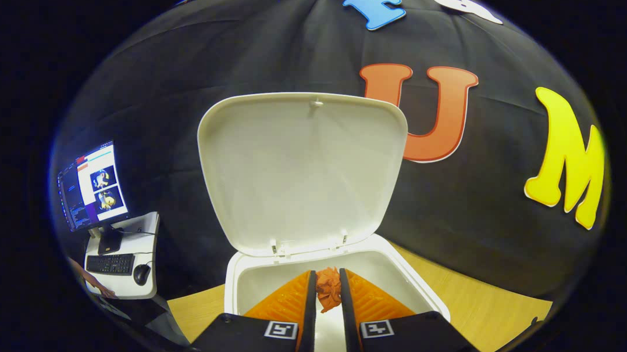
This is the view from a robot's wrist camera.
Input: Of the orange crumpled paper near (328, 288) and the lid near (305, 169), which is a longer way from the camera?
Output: the lid
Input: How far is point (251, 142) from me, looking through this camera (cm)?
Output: 16 centimeters
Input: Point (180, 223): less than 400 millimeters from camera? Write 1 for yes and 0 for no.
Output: 0
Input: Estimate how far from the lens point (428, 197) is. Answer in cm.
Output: 38 centimeters
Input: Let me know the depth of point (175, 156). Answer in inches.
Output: 24 inches
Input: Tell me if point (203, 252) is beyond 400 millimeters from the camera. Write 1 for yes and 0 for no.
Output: 1
